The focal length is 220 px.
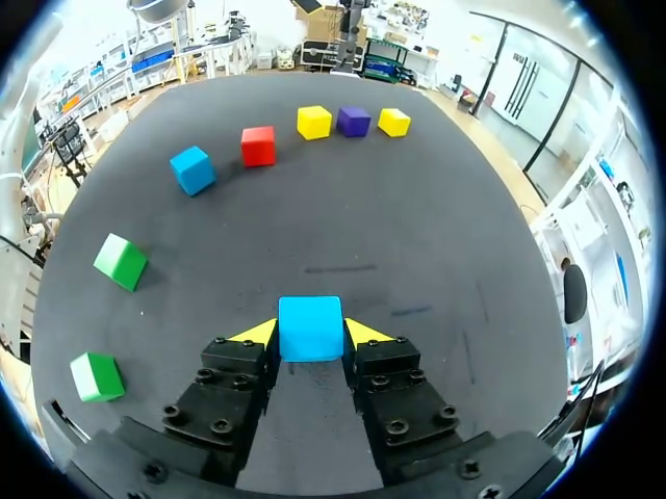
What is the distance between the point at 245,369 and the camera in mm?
63

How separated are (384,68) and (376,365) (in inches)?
170.37

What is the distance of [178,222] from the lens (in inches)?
6.30

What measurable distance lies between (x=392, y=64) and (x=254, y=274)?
4.347m

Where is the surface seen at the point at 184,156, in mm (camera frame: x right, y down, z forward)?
(-122, -79, 163)

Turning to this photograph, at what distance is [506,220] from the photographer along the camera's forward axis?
0.210 meters

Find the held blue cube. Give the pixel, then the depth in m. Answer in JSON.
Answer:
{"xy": [309, 325], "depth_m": 0.096}

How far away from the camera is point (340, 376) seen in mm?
115

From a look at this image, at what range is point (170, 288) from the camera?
131 mm

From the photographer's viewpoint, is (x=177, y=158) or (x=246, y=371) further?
(x=177, y=158)

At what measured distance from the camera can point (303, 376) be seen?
0.113m

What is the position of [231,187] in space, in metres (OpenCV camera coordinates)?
(-0.079, -0.050, 0.186)

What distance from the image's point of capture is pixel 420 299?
14.6 cm

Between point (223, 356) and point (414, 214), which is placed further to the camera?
point (414, 214)

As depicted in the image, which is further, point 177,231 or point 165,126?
point 165,126

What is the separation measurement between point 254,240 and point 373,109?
0.996 feet

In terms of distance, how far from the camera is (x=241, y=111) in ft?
0.887

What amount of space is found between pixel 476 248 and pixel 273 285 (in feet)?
0.628
